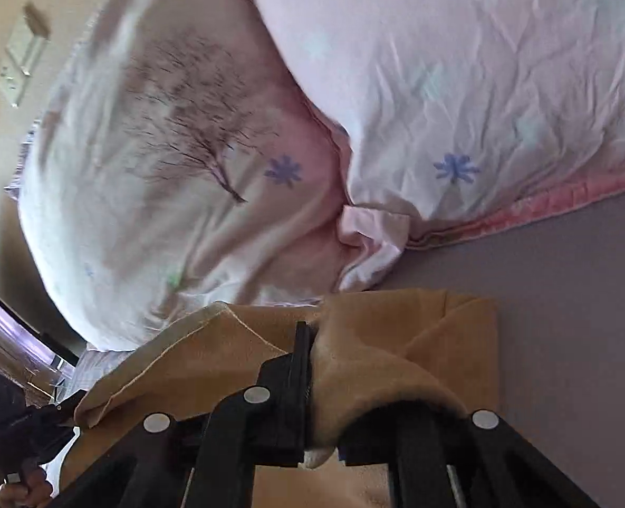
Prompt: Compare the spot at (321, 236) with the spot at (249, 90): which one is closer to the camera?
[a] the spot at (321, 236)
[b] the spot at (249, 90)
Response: [b] the spot at (249, 90)

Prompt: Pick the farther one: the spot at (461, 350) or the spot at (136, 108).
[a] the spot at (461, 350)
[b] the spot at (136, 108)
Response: [b] the spot at (136, 108)

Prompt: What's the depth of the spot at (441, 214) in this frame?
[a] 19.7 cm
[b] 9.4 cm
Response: [a] 19.7 cm

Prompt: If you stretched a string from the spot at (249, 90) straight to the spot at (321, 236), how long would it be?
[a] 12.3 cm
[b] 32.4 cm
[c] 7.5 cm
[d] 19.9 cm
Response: [a] 12.3 cm

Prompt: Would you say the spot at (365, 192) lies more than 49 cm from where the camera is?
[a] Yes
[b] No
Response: [b] No

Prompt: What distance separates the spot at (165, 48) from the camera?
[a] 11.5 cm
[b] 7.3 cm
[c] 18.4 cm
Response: [c] 18.4 cm

